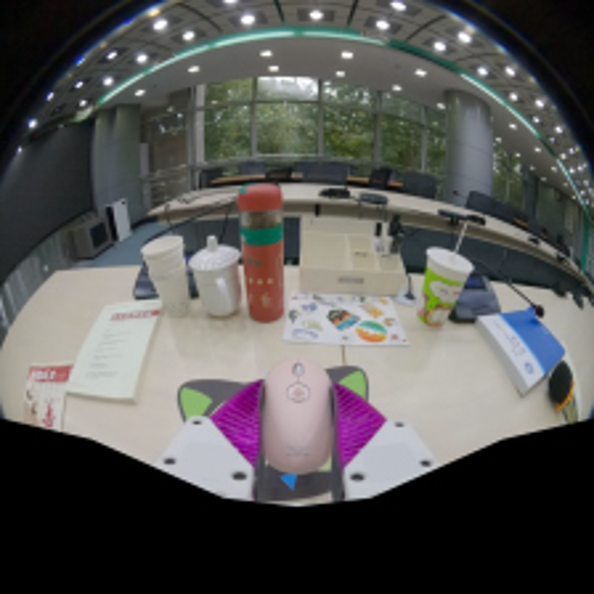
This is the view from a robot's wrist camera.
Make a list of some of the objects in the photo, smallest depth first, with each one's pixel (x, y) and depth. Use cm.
white paper document: [110, 359], 28.2 cm
red thermos bottle: [261, 213], 30.1 cm
green and white drink cup: [446, 271], 30.6 cm
white lidded mug: [216, 269], 33.8 cm
white paper cup: [173, 293], 37.4 cm
sticker sheet: [338, 319], 40.4 cm
beige storage box: [338, 255], 47.6 cm

